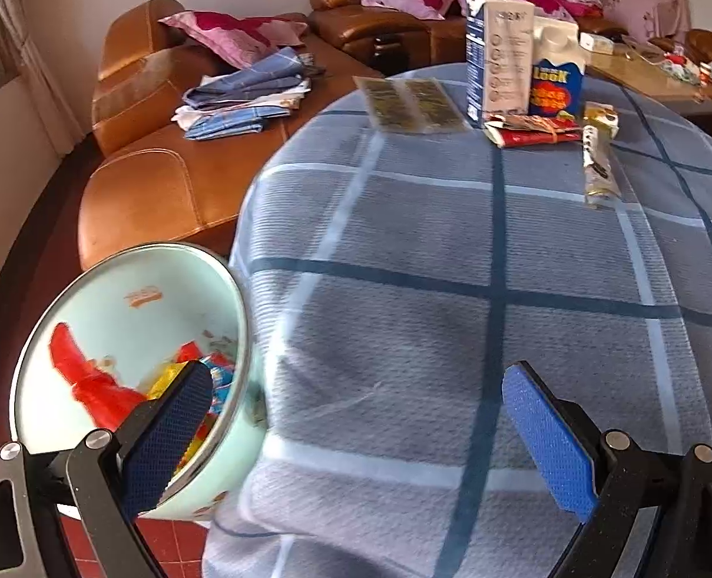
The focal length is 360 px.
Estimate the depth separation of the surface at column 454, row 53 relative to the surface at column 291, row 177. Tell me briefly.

It's 130.2 cm farther away.

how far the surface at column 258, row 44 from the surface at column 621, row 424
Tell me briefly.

Close to 161.2 cm.

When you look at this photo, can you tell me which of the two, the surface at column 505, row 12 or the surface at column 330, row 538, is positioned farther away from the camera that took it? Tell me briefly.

I think the surface at column 505, row 12.

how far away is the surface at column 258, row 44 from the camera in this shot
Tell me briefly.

Maybe 121.4 cm.

